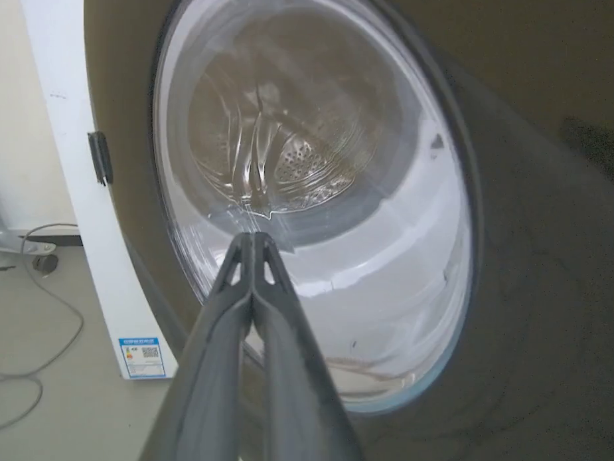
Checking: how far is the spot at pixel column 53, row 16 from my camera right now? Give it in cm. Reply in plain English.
The z-distance from the camera to the spot at pixel column 53, row 16 is 29.4 cm.
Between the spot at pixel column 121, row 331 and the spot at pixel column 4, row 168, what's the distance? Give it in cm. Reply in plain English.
Measured in 3D, the distance from the spot at pixel column 121, row 331 to the spot at pixel column 4, row 168 is 71.7 cm.
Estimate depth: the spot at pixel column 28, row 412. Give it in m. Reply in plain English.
In camera coordinates, the spot at pixel column 28, row 412 has a depth of 0.526 m.
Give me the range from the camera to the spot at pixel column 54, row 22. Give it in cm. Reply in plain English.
From the viewpoint of this photo, the spot at pixel column 54, row 22 is 29.7 cm away.
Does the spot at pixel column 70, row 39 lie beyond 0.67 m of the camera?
Nope.
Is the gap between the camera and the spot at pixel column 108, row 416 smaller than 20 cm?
Nope.
